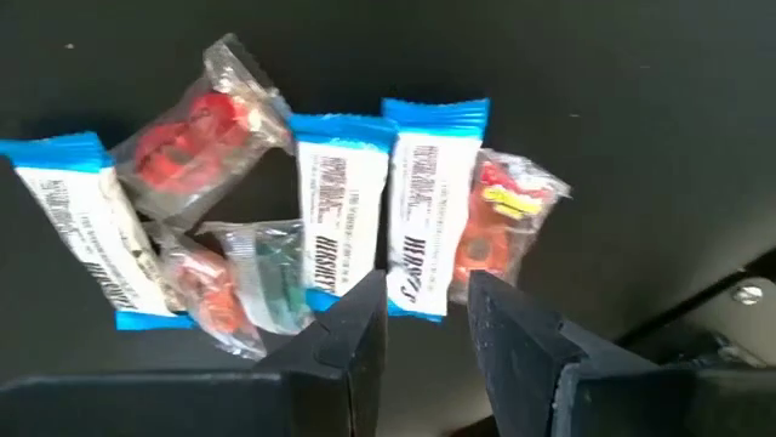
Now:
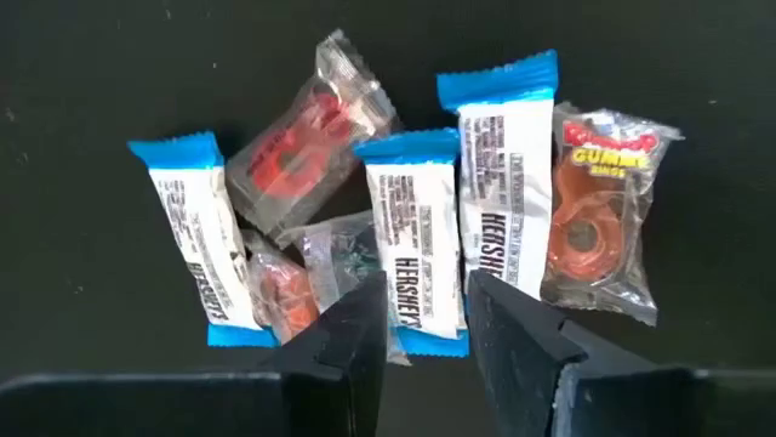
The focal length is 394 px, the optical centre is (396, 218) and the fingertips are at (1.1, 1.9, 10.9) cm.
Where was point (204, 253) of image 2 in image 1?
[102, 254]
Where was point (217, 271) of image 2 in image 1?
[120, 269]
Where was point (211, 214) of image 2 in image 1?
[105, 216]
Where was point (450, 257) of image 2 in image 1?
[371, 241]
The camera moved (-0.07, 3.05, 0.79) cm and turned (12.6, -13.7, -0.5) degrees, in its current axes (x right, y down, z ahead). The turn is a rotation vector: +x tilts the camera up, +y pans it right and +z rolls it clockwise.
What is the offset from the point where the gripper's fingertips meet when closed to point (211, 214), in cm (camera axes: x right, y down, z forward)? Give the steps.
Match in image 1: (105, 216)
Lens distortion: small
Corrected for the turn = (105, 216) rotated by (-12.6, 13.7, 0.5) degrees = (226, 297)
Disparity in y = 297 - 214 = 83 px
Pixels from centre = 297 - 218 = 79 px
Depth = (focal length * move down - pixels from centre * move ahead) / disparity = (394 * 3.05 - 79 * 0.79) / 83 = (1201.7 - 62.41) / 83 = 1139.29 / 83 = 13.7 cm
Right of the camera = (x - centre x) * depth / focal length = (211 - 396) * 13.7 / 394 = -6.4 cm
Down from the camera = (y - centre y) * depth / focal length = (214 - 218) * 13.7 / 394 = -0.1 cm
From the fingertips = (right, down, depth) - fingertips = (-6.4, -0.1, 13.7) - (1.1, 1.9, 10.9) = (-7.5, -2.0, 2.8) cm
Would the fingertips close on that exact spot? no
